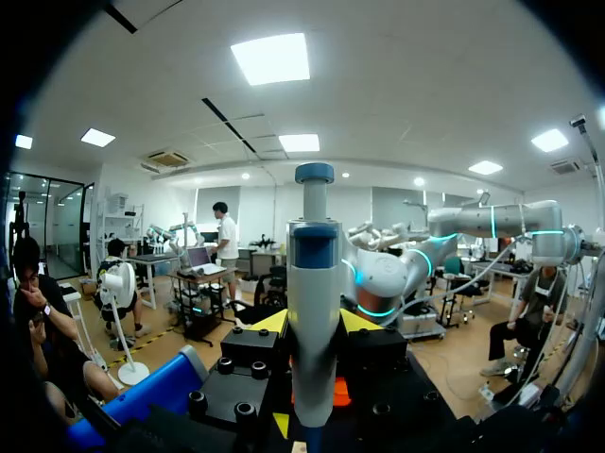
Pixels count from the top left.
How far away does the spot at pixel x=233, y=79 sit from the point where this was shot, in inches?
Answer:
Looks like 54 in.
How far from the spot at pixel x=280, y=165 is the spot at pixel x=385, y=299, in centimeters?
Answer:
Around 390 cm.
